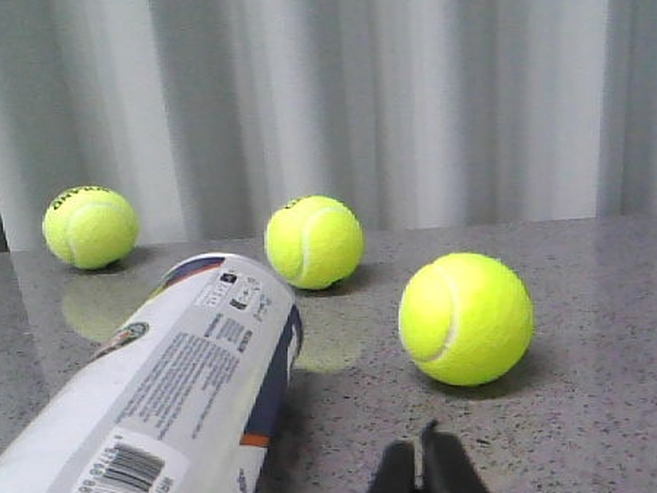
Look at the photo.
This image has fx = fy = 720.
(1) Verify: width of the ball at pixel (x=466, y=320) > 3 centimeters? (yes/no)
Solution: Yes
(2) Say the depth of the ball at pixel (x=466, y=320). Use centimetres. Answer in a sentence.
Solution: The ball at pixel (x=466, y=320) has a depth from the camera of 33.3 centimeters.
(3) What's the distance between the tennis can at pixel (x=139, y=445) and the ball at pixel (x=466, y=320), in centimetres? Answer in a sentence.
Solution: The 3D distance between the tennis can at pixel (x=139, y=445) and the ball at pixel (x=466, y=320) comes to 17.0 centimeters.
